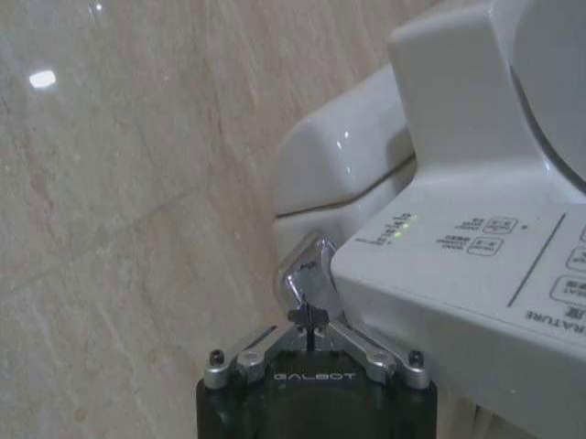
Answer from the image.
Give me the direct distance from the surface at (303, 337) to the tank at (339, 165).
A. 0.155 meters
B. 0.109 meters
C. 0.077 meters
A. 0.155 meters
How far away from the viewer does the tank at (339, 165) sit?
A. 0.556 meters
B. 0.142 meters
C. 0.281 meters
C. 0.281 meters
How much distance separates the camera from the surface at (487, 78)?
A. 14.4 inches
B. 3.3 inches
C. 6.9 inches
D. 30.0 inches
C. 6.9 inches
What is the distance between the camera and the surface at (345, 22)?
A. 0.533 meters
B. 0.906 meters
A. 0.533 meters
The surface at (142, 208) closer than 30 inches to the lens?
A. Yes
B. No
A. Yes
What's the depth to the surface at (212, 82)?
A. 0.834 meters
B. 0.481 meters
B. 0.481 meters
